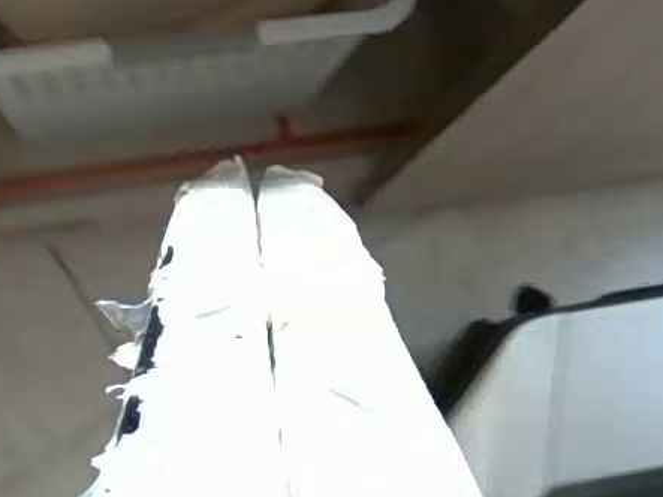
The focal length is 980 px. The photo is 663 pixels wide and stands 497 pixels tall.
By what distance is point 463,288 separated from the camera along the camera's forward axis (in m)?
0.795

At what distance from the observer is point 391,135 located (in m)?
0.726

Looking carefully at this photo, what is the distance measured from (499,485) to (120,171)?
335mm

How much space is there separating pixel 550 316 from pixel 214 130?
0.275 m

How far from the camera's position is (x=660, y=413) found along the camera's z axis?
1.769 feet

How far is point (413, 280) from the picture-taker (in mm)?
789

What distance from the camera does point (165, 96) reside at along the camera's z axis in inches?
23.04

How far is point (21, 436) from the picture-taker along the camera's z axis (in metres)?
0.703

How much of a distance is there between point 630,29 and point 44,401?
1.607 ft

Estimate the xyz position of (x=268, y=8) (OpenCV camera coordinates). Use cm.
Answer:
(-3.9, -14.3, 58.4)

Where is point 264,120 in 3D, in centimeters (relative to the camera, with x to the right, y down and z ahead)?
(-5.0, -9.0, 69.9)

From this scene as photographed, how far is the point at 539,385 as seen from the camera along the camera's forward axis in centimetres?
52.8

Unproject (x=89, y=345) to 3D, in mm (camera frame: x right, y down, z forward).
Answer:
(-187, 75, 728)

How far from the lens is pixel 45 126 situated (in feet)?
1.994

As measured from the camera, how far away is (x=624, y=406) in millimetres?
536
